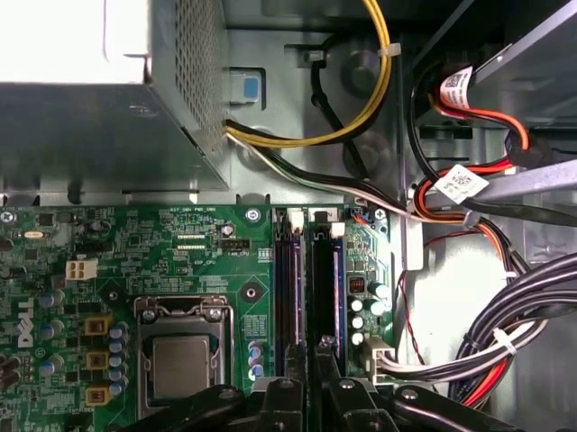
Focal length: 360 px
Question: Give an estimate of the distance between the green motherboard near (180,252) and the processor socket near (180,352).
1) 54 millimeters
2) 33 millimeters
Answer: 1

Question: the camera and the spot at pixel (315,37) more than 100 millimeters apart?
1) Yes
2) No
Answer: 1

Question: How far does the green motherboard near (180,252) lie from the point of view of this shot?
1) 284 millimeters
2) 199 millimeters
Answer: 2

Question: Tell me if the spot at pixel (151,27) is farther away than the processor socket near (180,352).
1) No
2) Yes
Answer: 1

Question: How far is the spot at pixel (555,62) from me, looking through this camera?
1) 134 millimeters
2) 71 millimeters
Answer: 1

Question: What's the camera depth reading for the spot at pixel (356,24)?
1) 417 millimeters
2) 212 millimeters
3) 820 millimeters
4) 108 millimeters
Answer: 2

